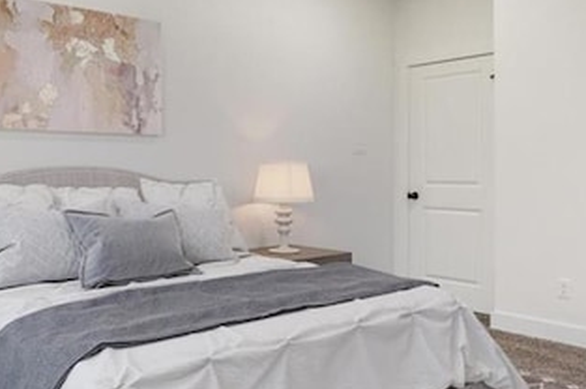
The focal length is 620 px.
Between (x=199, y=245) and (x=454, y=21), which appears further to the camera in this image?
(x=454, y=21)

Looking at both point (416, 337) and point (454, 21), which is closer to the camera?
point (416, 337)

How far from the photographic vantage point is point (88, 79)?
3579mm

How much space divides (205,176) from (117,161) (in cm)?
69

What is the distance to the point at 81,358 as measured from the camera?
5.48ft

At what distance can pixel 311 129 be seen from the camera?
16.3ft

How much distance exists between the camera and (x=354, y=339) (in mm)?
2184

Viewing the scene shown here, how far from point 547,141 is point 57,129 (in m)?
3.25

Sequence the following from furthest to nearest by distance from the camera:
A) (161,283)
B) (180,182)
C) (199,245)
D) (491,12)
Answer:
(491,12)
(180,182)
(199,245)
(161,283)

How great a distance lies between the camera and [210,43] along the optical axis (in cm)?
424

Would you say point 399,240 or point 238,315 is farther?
point 399,240

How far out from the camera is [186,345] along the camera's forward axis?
71.3 inches

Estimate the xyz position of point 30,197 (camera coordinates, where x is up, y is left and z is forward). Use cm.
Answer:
(-1, 132, 303)

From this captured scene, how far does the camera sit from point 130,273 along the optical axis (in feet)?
8.80

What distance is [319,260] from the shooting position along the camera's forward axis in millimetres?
4151

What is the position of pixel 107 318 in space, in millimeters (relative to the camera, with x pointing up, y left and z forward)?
(-409, 614, 2017)

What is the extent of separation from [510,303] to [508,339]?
307mm

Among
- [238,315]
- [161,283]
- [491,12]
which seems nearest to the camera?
[238,315]

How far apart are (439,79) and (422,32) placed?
451mm

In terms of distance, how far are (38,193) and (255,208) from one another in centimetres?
179

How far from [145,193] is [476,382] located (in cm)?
205

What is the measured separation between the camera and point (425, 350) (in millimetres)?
2422

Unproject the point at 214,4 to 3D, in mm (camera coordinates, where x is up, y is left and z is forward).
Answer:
(1335, 558, 4253)
